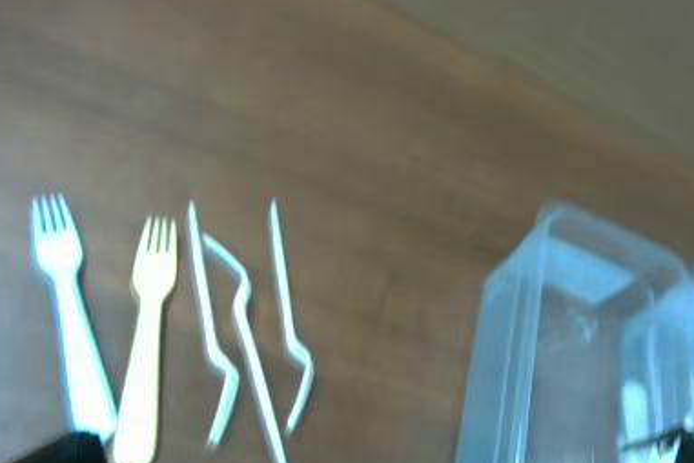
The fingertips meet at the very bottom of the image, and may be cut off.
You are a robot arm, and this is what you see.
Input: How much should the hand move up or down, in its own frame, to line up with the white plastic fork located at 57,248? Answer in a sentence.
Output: It's 0.094 metres down.
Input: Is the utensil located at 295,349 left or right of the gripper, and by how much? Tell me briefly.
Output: Close to 0.067 metres left.
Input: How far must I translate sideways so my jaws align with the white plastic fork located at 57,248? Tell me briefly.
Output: Roughly 0.216 metres left.
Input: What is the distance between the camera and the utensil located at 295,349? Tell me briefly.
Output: Roughly 0.410 metres from the viewpoint.
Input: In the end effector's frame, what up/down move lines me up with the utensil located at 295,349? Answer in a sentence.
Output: The gripper should go 0.170 metres down.
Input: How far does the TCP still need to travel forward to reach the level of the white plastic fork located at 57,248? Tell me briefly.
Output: 0.268 metres along the approach axis.
